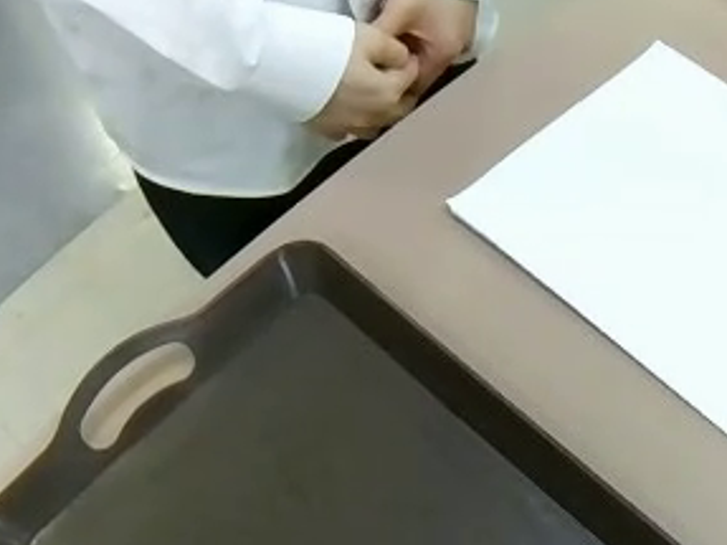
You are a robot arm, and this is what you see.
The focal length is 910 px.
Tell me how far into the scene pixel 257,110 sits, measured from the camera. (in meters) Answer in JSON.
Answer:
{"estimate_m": 0.693}
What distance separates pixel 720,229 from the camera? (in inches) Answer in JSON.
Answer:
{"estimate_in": 21.1}
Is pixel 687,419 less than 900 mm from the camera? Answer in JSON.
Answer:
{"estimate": true}
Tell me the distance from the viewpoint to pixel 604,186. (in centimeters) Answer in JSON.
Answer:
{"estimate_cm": 57.3}
